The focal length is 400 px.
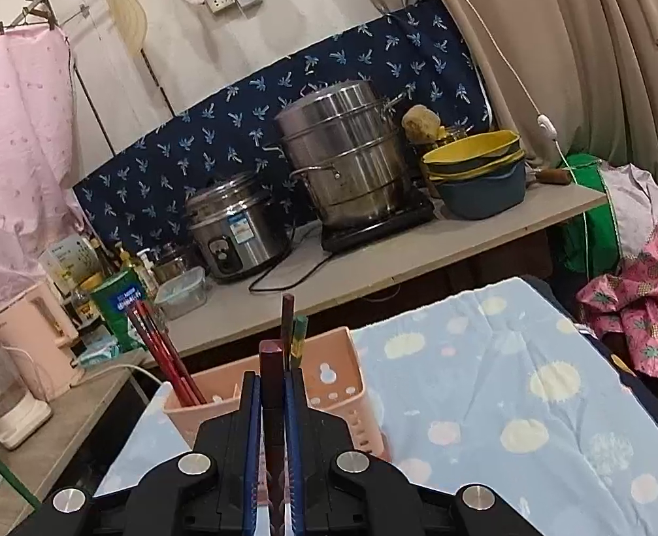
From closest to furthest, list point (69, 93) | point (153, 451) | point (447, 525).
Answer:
1. point (447, 525)
2. point (153, 451)
3. point (69, 93)

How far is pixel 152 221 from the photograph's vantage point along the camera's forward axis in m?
1.35

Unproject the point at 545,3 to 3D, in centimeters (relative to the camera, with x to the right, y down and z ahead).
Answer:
(67.1, -77.3, 88.1)

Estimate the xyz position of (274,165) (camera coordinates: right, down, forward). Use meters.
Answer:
(-0.168, -0.327, 1.263)

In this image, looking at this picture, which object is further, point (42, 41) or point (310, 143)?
point (42, 41)

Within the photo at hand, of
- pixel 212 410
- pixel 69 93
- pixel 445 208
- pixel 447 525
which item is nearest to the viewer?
pixel 447 525

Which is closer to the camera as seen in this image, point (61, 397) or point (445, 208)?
point (61, 397)

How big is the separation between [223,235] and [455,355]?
0.72m

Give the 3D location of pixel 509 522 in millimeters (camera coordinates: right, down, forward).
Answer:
(36, 46, 59)

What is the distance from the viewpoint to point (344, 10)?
118.8cm

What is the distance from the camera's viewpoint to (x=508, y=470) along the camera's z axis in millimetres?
311

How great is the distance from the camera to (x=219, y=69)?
4.091 ft

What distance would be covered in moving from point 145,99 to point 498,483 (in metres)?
1.50

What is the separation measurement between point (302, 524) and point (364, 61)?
1.28m

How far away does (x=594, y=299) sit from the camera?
2.629 ft

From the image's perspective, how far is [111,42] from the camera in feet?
3.88

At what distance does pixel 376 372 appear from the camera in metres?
0.54

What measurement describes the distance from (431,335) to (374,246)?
40.3 cm

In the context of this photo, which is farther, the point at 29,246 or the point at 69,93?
the point at 69,93

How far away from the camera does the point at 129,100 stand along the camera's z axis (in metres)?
1.27

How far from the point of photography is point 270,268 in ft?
3.57

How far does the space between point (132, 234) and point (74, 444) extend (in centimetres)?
98.1

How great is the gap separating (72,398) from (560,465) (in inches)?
34.05
